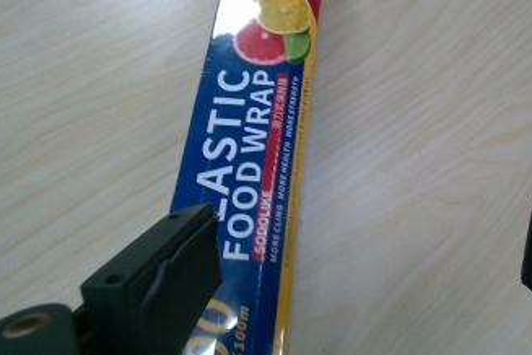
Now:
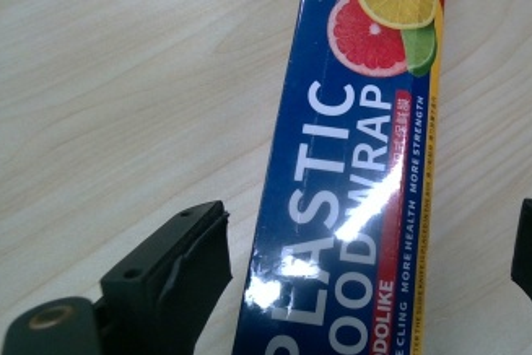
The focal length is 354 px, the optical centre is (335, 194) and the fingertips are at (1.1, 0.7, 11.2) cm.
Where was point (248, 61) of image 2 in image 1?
[192, 70]
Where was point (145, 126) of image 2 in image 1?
[110, 119]
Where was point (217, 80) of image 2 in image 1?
[167, 85]
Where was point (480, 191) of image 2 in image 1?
[374, 157]
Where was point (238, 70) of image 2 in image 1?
[183, 77]
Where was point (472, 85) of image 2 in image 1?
[367, 80]
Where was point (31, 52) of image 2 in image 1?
[21, 69]
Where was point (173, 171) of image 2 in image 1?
[132, 151]
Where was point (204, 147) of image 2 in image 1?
[156, 133]
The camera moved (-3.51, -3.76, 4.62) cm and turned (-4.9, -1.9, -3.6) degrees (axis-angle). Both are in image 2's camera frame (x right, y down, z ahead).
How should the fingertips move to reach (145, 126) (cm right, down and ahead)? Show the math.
Same point in image 1: (110, 119)
Lens distortion: small
Corrected for the turn = (110, 119) rotated by (4.9, 1.9, 3.6) degrees = (127, 75)
Disparity in y = 75 − 126 = -51 px
Pixels from centre = 75 − 194 = -119 px
Depth = (focal length × move down − pixels from centre × move ahead) ÷ disparity = (354 × (-3.76) − (-119) × 4.62) ÷ (-51) = (-1331.04 − (-549.78)) ÷ (-51) = -781.26 ÷ (-51) = 15.3 cm
Right of the camera = (x − centre x) × depth ÷ focal length = (145 − 335) × 15.3 ÷ 354 = -8.2 cm
Down from the camera = (y − centre y) × depth ÷ focal length = (126 − 194) × 15.3 ÷ 354 = -2.9 cm
From the fingertips = (right, down, depth) − fingertips = (-8.2, -2.9, 15.3) − (1.1, 0.7, 11.2) = (-9.3, -3.6, 4.1) cm
Between the fingers? no
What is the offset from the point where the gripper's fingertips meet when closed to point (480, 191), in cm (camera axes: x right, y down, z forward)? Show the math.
Same point in image 1: (374, 157)
Lens distortion: small
Corrected for the turn = (374, 157) rotated by (4.9, 1.9, 3.6) degrees = (390, 129)
Disparity in x = 390 − 480 = -90 px
Pixels from centre = 390 − 335 = 55 px
Depth = (focal length × move right − pixels from centre × move ahead) ÷ disparity = (354 × (-3.51) − 55 × 4.62) ÷ (-90) = (-1242.54 − 254.1) ÷ (-90) = -1496.64 ÷ (-90) = 16.6 cm
Right of the camera = (x − centre x) × depth ÷ focal length = (480 − 335) × 16.6 ÷ 354 = 6.8 cm
Down from the camera = (y − centre y) × depth ÷ focal length = (191 − 194) × 16.6 ÷ 354 = -0.1 cm
From the fingertips = (right, down, depth) − fingertips = (6.8, -0.1, 16.6) − (1.1, 0.7, 11.2) = (5.7, -0.8, 5.4) cm
Between the fingers? no
